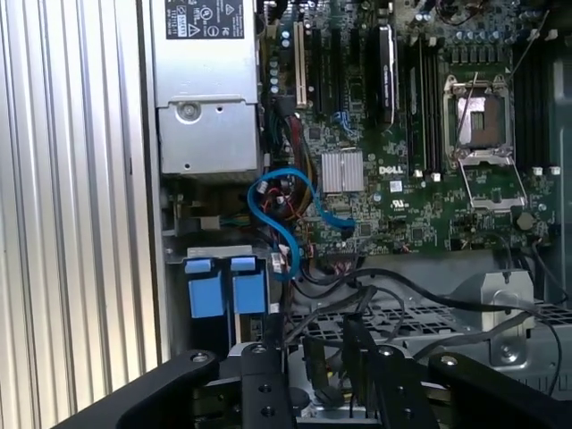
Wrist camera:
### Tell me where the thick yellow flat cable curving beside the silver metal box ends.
The flat cable is blue, not yellow.

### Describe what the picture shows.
A black gripper reaches over an opened computer case with a green circuit board, a silver metal box and assorted cables, next to a ridged light-coloured surface.

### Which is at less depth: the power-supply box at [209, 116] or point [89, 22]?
power-supply box at [209, 116]

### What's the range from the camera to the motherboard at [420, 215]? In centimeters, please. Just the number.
39

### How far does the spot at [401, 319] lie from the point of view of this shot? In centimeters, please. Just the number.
35

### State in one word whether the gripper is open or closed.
Open

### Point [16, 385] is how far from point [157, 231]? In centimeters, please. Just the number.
32

